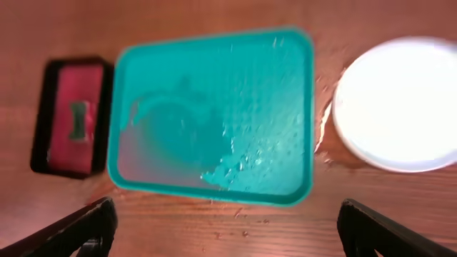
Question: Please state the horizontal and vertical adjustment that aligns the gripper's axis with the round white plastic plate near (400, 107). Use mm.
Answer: Right: 255 millimeters; down: 42 millimeters.

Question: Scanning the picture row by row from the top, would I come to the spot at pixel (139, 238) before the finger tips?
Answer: No.

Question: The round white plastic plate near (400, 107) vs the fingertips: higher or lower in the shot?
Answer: Higher.

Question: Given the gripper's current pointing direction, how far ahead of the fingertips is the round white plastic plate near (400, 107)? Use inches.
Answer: Approx. 9.9 inches.

